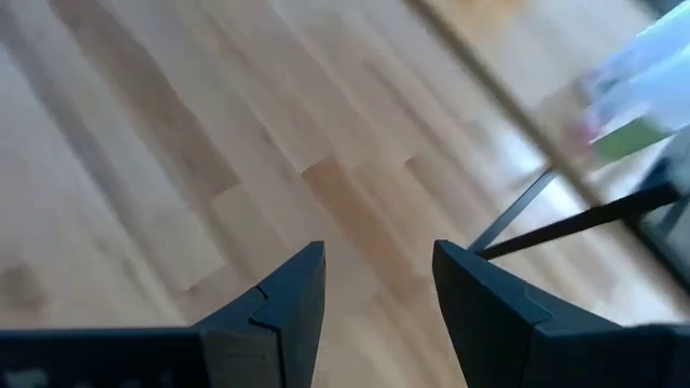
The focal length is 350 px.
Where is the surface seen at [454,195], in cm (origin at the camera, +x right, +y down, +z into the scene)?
(10.1, 0.1, 34.6)

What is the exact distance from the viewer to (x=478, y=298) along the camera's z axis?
76mm

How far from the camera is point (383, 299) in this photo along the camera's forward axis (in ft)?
0.938

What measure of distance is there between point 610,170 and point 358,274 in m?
0.186

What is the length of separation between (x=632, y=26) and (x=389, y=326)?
0.984 ft

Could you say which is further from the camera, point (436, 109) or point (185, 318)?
point (436, 109)

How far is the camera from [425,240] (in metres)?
0.317

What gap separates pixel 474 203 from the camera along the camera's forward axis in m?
0.350

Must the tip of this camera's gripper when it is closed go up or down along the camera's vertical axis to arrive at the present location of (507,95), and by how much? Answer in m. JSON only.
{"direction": "up", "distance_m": 0.075}

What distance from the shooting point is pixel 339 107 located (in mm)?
342

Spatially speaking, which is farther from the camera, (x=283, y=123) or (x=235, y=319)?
(x=283, y=123)

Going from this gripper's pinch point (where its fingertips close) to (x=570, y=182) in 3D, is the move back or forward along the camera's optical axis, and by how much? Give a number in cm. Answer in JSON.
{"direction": "forward", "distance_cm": 8.6}

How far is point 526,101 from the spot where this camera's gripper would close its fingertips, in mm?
145

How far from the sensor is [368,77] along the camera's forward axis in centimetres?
36.7

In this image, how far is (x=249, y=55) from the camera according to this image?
13.07 inches

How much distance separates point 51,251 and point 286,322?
0.251 metres

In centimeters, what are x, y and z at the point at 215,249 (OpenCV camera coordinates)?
(-10.2, 4.1, 26.0)

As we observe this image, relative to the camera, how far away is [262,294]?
0.228 ft

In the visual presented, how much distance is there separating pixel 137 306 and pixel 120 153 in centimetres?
11.6

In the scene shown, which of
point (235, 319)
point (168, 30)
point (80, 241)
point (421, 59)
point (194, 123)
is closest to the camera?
point (235, 319)

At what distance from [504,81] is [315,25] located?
9.54 inches

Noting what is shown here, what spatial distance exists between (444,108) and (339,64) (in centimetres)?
12.5

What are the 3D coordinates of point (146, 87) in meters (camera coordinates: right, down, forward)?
(-0.172, -0.089, 0.289)

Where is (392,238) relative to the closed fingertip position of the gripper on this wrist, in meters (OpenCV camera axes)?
(0.025, 0.021, 0.199)

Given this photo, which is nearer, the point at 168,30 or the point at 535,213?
the point at 168,30

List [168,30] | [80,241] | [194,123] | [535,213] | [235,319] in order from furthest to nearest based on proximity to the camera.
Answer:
[535,213] > [168,30] > [194,123] > [80,241] > [235,319]

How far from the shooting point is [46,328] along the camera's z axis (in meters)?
0.213
